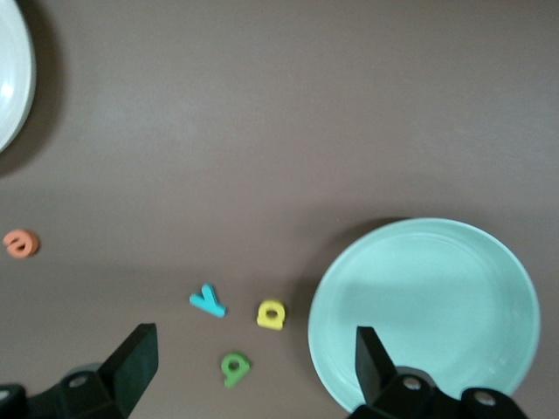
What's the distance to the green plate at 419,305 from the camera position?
Roughly 0.312 m.

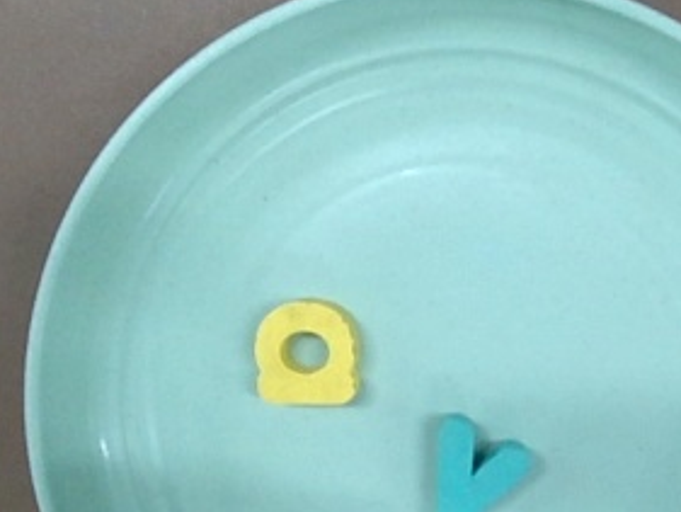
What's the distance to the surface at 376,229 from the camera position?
Roughly 0.229 m.

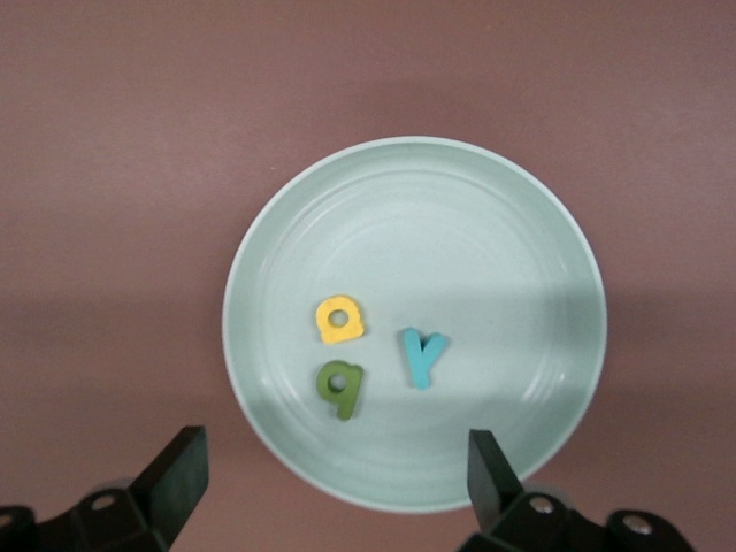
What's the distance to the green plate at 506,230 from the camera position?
Roughly 0.239 m.

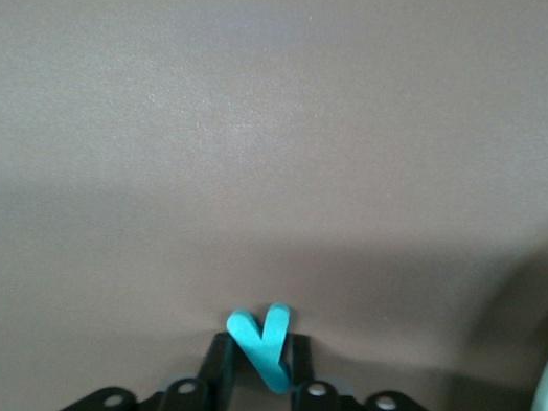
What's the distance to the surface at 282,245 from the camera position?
Roughly 0.156 m.

